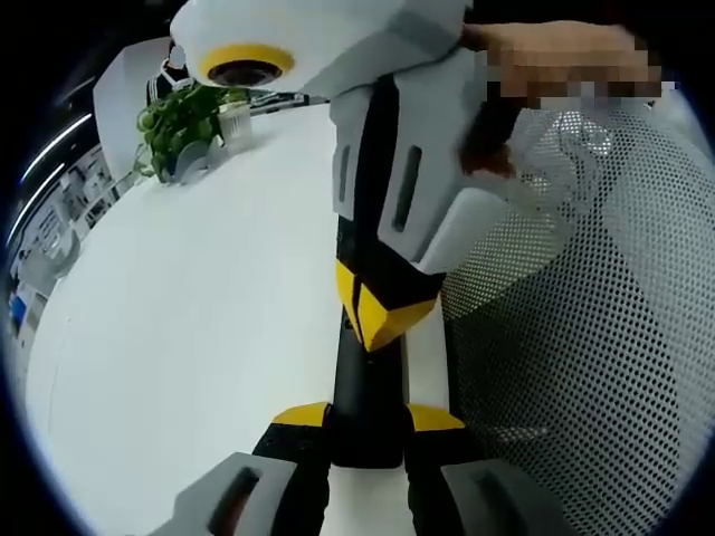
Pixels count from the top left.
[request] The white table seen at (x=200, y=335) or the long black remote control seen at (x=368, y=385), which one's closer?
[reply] The long black remote control
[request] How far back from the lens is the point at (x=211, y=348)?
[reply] 14.8 cm
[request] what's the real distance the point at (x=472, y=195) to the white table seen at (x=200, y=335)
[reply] 20.4 cm
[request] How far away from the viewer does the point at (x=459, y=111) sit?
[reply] 3.9 cm
